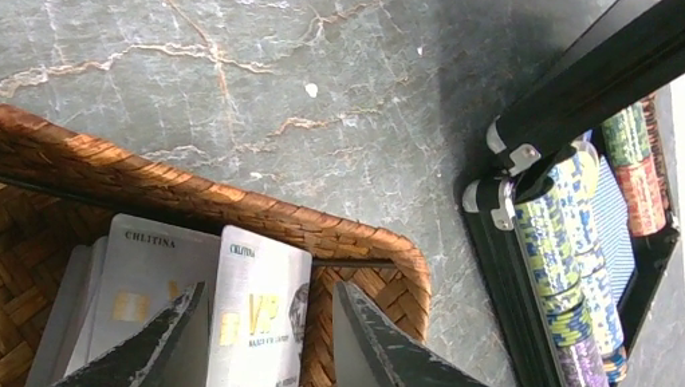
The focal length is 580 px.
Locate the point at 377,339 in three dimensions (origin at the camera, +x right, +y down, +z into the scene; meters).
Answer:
(0.006, 0.026, 0.104)

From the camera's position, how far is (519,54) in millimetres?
448

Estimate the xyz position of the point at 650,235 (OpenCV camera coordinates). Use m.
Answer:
(0.283, 0.040, 0.570)

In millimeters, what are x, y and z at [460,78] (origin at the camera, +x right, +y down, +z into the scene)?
(73, -72, 382)

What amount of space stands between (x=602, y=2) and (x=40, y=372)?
0.588 meters

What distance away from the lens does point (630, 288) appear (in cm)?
52.6

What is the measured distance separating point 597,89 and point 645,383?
468mm

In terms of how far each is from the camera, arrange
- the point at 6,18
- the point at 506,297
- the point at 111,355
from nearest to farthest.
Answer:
the point at 111,355, the point at 6,18, the point at 506,297

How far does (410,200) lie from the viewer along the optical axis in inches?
13.10

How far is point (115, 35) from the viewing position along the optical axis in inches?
8.02

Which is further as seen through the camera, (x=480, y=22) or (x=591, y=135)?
(x=591, y=135)

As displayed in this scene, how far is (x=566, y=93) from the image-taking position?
0.975 feet

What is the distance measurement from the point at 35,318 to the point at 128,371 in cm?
11.1

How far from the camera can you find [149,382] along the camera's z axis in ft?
0.263

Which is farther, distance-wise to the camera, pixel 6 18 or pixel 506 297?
pixel 506 297

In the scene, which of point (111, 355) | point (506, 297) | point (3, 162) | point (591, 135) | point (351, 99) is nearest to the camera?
point (111, 355)

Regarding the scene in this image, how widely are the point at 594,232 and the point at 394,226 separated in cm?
16.6

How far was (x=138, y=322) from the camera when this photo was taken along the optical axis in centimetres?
16.9

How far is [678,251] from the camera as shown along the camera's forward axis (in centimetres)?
75.6

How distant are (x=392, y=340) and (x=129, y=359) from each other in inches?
1.78

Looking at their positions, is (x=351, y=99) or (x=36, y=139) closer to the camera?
(x=36, y=139)

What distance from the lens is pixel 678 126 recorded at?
78.2 cm

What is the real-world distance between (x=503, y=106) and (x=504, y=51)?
0.041 meters
